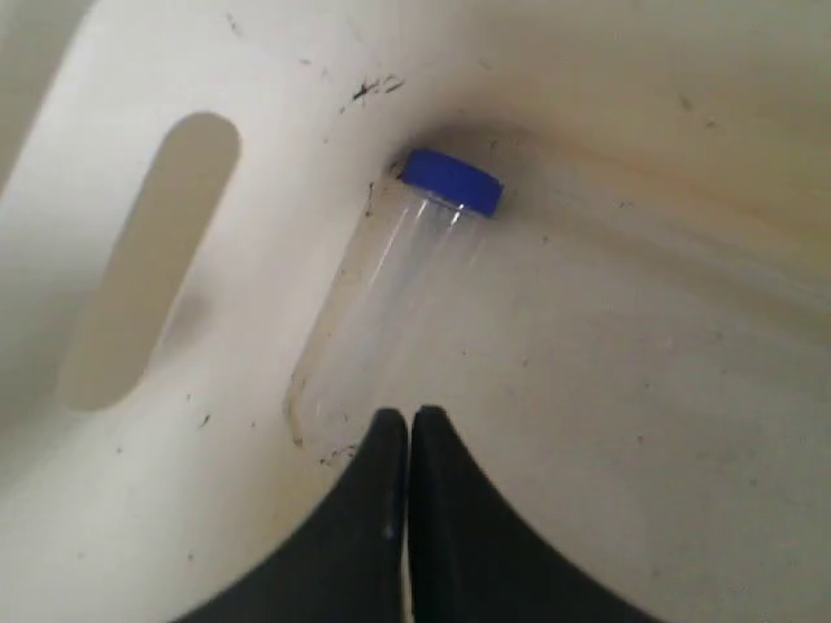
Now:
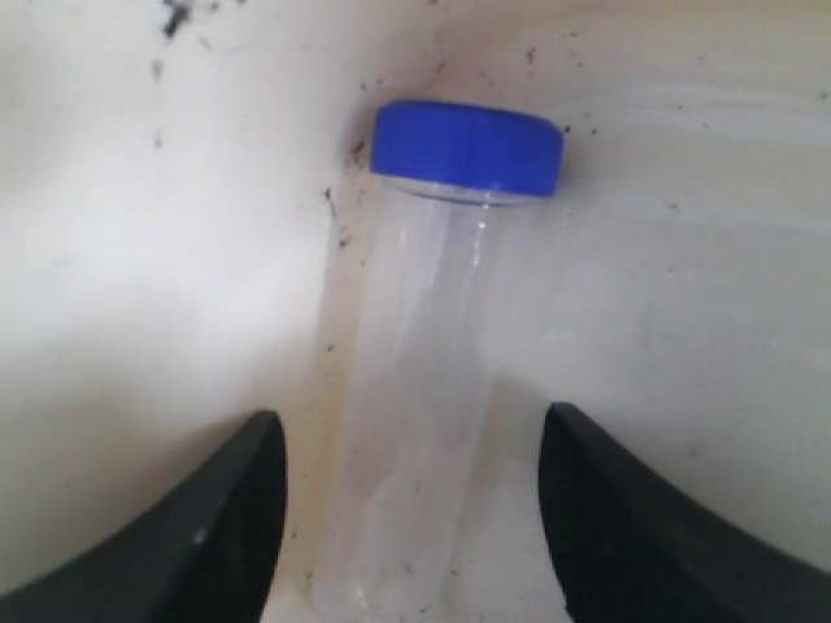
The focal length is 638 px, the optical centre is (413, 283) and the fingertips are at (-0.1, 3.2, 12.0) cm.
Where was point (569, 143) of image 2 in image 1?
[507, 190]
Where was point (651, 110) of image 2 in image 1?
[545, 189]
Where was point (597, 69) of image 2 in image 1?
[527, 158]
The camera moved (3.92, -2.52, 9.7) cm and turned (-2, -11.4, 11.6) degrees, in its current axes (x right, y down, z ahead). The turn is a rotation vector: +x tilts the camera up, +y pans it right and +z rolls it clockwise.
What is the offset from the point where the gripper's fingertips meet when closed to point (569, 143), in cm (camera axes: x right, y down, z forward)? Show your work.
Match in image 1: (507, 190)
Lens distortion: small
Corrected for the turn = (507, 190) rotated by (2, 11.4, -11.6) degrees = (618, 131)
Parallax in x = 618 − 569 = 49 px
Pixels from centre = 618 − 413 = 205 px
Depth = (focal length × move right − pixels from centre × move ahead) / parallax = (638 × 3.92 − 205 × 9.7) / 49 = (2500.96 − 1988.5) / 49 = 512.46 / 49 = 10.5 cm
Right of the camera = (x − centre x) × depth / focal length = (569 − 413) × 10.5 / 638 = 2.6 cm
Down from the camera = (y − centre y) × depth / focal length = (143 − 283) × 10.5 / 638 = -2.3 cm
Offset = (right, down, depth) − fingertips = (2.6, -2.3, 10.5) − (-0.1, 3.2, 12.0) = (2.7, -5.5, -1.5) cm
Between the fingers? no
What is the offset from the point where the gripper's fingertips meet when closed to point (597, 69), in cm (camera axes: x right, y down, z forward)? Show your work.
Match in image 1: (527, 158)
Lens distortion: small
Corrected for the turn = (527, 158) rotated by (2, 11.4, -11.6) degrees = (633, 92)
Parallax in x = 633 − 597 = 36 px
Pixels from centre = 633 − 413 = 220 px
Depth = (focal length × move right − pixels from centre × move ahead) / parallax = (638 × 3.92 − 220 × 9.7) / 36 = (2500.96 − 2134) / 36 = 366.96 / 36 = 10.2 cm
Right of the camera = (x − centre x) × depth / focal length = (597 − 413) × 10.2 / 638 = 2.9 cm
Down from the camera = (y − centre y) × depth / focal length = (69 − 283) × 10.2 / 638 = -3.4 cm
Offset = (right, down, depth) − fingertips = (2.9, -3.4, 10.2) − (-0.1, 3.2, 12.0) = (3.0, -6.6, -1.8) cm
Between the fingers? no
